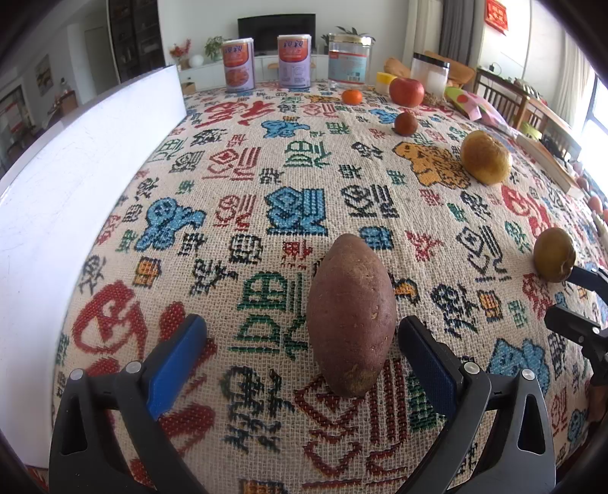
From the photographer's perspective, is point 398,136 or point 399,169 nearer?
point 399,169

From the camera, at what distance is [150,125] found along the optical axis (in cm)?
22.4

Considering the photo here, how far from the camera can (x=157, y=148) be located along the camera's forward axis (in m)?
0.248

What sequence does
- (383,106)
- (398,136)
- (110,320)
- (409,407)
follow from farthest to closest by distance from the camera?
(383,106), (398,136), (110,320), (409,407)

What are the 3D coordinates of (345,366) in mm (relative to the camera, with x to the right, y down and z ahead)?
(17, 43, 80)

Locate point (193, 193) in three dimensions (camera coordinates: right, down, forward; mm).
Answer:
(-91, -49, 181)

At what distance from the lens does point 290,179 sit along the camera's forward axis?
0.190 meters

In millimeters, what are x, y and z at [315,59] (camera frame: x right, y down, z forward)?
(166, -2143, 1979)

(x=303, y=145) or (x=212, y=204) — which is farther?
(x=303, y=145)

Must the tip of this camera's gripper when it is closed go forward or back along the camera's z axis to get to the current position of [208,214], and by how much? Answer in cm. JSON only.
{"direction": "forward", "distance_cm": 3.5}

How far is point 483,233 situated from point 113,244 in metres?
0.310

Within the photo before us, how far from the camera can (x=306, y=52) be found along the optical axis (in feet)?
1.080

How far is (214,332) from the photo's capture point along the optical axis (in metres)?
0.113

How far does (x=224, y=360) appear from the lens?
10.3cm

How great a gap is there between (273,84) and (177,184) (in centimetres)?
38.5

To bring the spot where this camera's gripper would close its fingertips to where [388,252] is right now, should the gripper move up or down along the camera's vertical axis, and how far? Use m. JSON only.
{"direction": "up", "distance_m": 0.034}

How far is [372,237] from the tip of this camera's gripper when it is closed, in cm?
6.8

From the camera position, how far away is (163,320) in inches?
4.49

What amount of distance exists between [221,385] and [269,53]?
3067 mm

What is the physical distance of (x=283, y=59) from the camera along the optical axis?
34.0 centimetres

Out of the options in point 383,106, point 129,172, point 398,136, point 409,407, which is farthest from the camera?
point 383,106

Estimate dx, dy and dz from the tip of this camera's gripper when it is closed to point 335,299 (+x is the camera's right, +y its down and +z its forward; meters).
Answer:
(0.014, -0.016, -0.041)

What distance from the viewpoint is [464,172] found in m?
0.212

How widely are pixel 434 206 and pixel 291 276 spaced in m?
0.135

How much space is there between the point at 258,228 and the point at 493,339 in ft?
0.568

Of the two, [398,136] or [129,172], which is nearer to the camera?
[129,172]

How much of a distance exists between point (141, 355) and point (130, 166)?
0.210m
